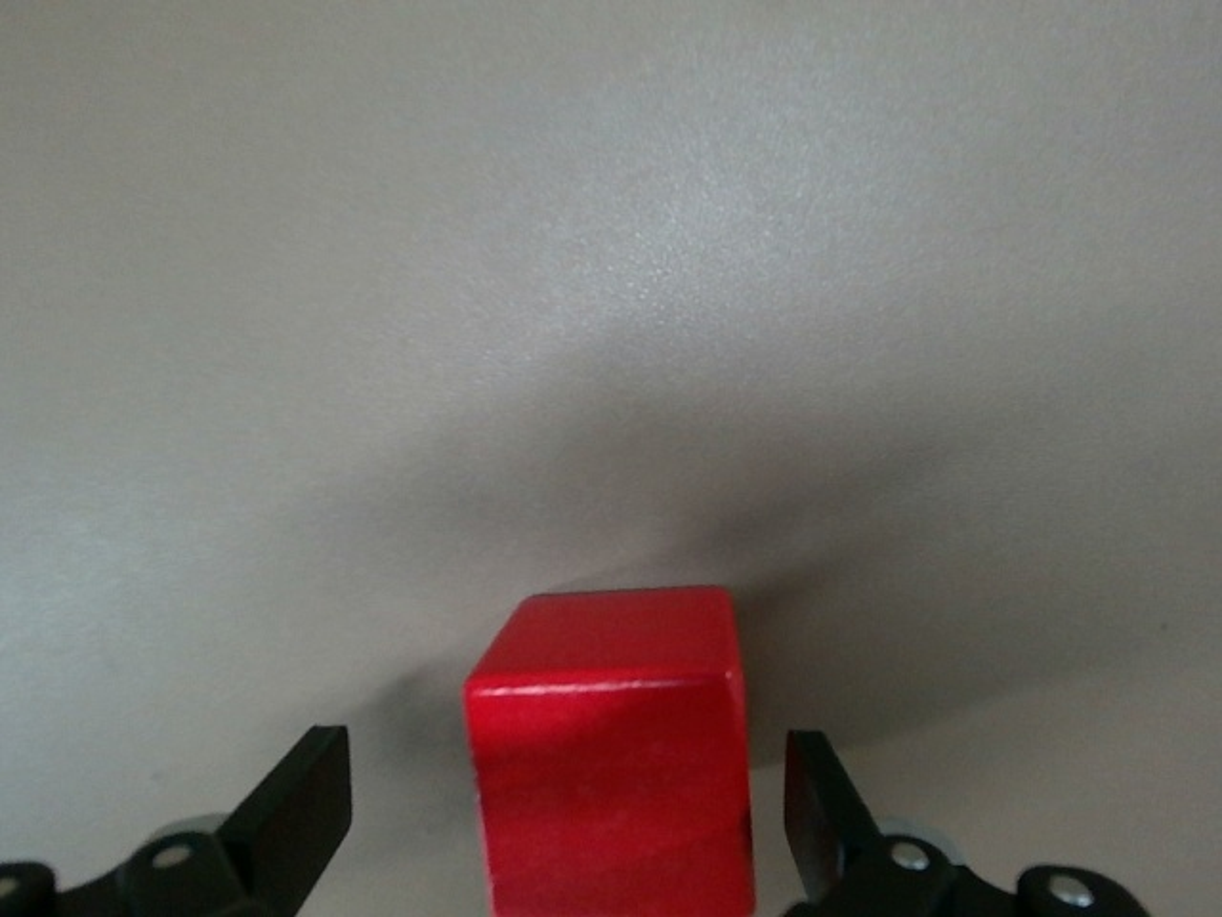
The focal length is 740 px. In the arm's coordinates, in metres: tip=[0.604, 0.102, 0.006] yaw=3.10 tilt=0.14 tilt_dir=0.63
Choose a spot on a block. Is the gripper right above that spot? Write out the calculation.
Block: pixel (611, 747)
Going straight down, the gripper lands at: (570, 746)
Gap right in the image: about 0.014 m
Gap up in the image: about 0.022 m
Image right, in the arm's axes = (cos(yaw), sin(yaw)) = (cos(3.10), sin(3.10)) = (-0.999, 0.042)
Image up, in the arm's axes = (-sin(yaw), cos(yaw)) = (-0.042, -0.999)
Move = gap right * image right + gap up * image up = 0.014 * (-0.999, 0.042) + 0.022 * (-0.042, -0.999) = (-0.015, -0.021) m
Target = tip + move = (0.604, 0.102) + (-0.015, -0.021) = (0.589, 0.081) m
Distance to move = sqrt((-0.015)^2 + (-0.021)^2) = 0.026 m
Lined up (within 0.02 m)? 0.026 >= 0.02, so no
